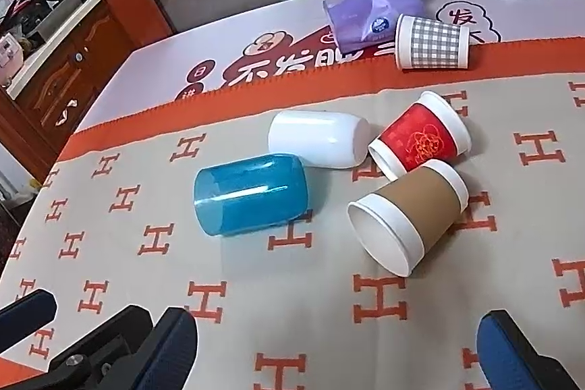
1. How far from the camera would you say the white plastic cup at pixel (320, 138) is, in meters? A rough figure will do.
Roughly 0.42 meters
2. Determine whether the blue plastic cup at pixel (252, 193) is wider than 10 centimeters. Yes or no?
No
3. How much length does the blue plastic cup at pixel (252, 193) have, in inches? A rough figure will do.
Roughly 5 inches
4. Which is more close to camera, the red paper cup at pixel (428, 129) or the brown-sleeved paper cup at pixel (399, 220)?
The brown-sleeved paper cup
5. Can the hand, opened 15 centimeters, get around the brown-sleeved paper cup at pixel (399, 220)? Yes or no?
Yes
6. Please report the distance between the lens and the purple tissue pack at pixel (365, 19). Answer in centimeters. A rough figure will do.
Roughly 56 centimeters
